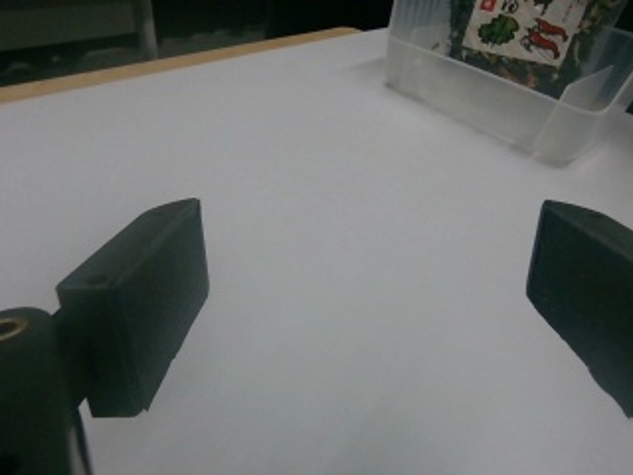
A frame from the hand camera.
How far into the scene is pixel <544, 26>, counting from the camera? 0.387 metres
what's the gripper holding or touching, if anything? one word Nothing
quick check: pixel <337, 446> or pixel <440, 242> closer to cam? pixel <337, 446>
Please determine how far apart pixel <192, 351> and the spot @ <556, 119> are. 0.329 metres
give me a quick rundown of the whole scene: Two dark gripper jaws are in the foreground over a mostly empty white tabletop. A translucent plastic bin sits at the top right with a dark packet in it that has a printed label with green and red pictures. The background past the table's wood-colored edge is dark.
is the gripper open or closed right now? Open, jaws wide apart
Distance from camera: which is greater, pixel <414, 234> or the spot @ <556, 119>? the spot @ <556, 119>
